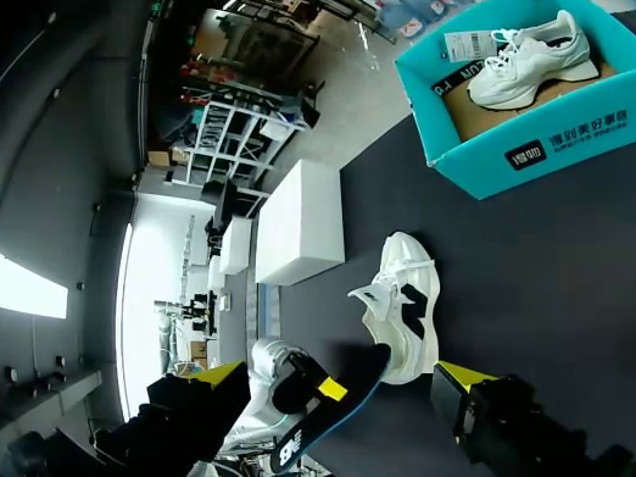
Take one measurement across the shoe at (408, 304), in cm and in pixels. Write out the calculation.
Real size ≈ 14.7 cm
Opposite edges: (363, 322), (438, 293)
Size in the image = sqrt((438 - 363)^2 + (322 - 293)^2) = 80 px
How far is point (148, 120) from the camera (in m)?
2.789
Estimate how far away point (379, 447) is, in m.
0.513
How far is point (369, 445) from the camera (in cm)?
53.9
